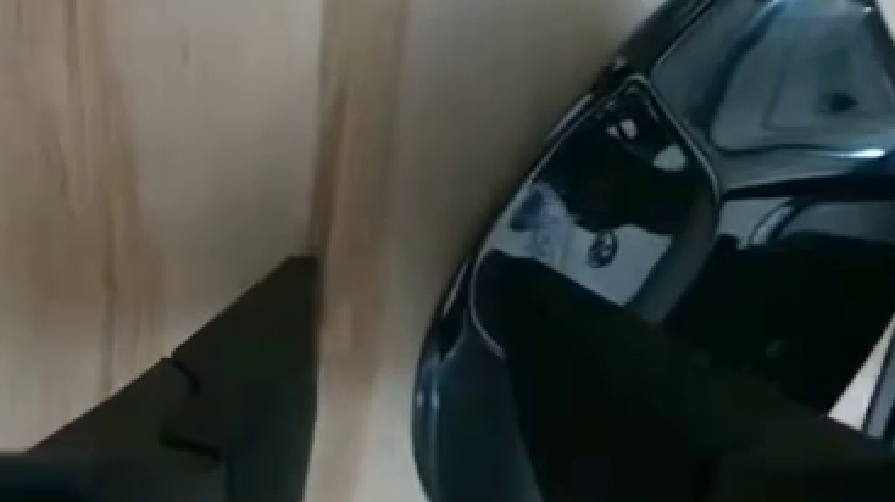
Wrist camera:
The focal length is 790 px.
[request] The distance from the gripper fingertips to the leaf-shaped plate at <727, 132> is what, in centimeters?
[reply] 4.6 centimeters away.
